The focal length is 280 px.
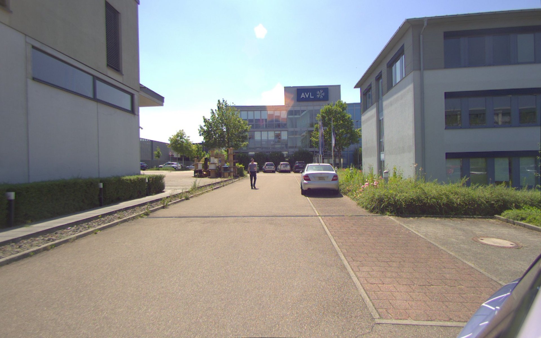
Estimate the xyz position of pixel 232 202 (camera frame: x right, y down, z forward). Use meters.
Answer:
(-1.29, 1.36, 10.64)

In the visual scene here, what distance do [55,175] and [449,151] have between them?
17.8 meters

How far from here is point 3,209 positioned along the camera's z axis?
590cm

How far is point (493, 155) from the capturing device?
15.1 metres

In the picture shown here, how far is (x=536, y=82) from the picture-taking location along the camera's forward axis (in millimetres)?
14649

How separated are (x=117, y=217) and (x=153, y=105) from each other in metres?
10.6

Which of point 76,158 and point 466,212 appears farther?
point 76,158

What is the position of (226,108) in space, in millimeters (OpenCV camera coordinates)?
(-6155, -8373, 42212)

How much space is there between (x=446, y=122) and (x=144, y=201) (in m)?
15.4

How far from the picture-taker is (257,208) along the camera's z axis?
366 inches

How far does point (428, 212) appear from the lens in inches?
312

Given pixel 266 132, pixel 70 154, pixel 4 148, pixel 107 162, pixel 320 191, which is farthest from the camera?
pixel 266 132

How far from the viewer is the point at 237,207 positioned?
372 inches

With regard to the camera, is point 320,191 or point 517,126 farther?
point 517,126

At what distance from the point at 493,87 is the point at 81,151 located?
19583 mm

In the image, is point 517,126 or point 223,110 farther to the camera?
point 223,110

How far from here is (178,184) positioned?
60.6ft

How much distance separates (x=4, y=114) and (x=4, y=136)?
1.72 ft

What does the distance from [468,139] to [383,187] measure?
10.00m

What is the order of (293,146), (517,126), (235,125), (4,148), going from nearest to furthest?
(4,148)
(517,126)
(235,125)
(293,146)

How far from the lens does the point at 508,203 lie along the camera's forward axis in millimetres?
7736

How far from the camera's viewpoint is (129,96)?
13.5m

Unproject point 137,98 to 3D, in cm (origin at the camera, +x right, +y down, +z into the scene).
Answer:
(-630, -315, 1365)
